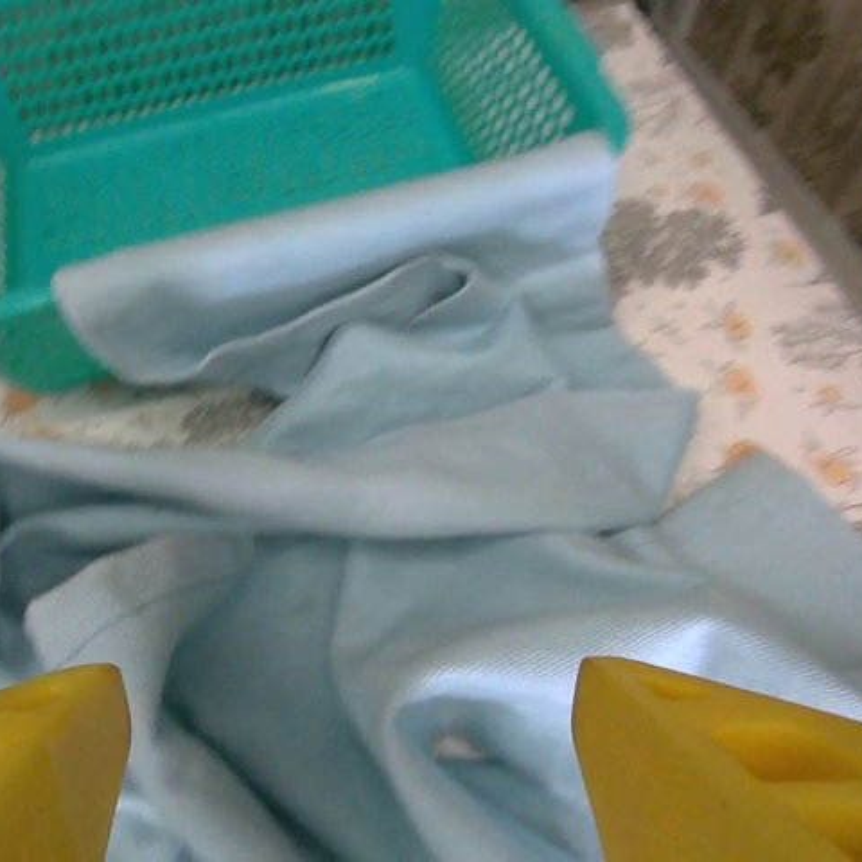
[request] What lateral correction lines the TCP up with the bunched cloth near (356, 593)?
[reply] right 0.6 cm
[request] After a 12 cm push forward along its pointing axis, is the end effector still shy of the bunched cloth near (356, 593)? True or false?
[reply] true
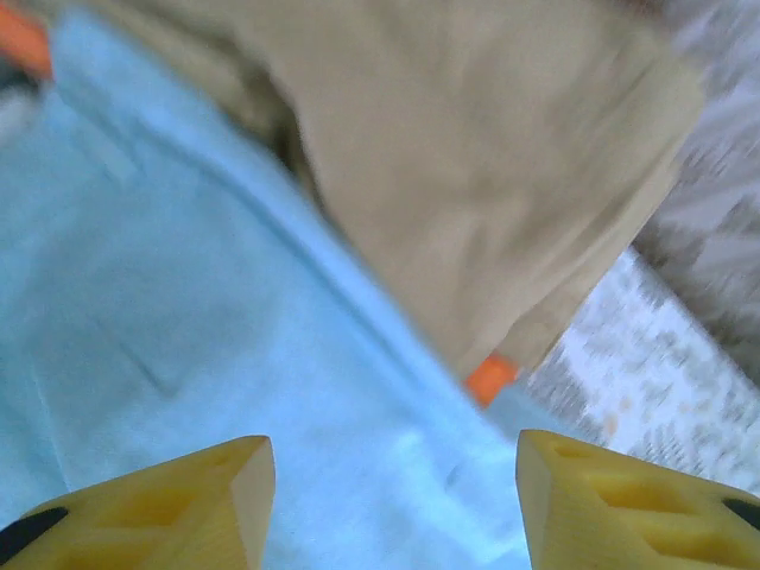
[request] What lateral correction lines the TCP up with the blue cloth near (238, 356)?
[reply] left 6.1 cm
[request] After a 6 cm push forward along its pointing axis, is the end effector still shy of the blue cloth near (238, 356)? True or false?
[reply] true
